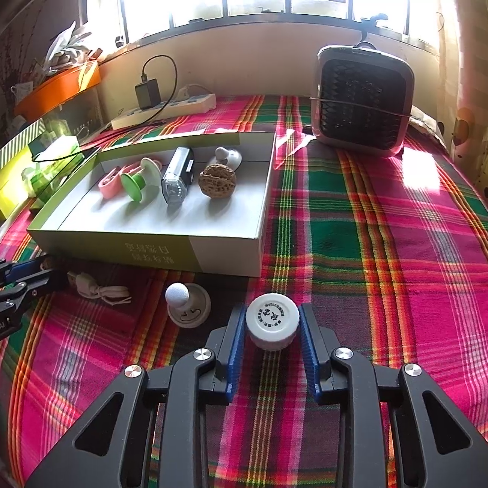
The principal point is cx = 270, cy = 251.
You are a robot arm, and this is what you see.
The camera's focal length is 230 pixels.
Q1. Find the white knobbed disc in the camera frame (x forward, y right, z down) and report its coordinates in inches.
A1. (4.5, -1.7, 1.2)

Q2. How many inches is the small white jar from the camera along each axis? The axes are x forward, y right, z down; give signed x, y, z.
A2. (4.2, 0.1, 1.3)

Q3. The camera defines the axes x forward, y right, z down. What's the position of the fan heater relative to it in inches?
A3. (7.6, 4.0, -6.5)

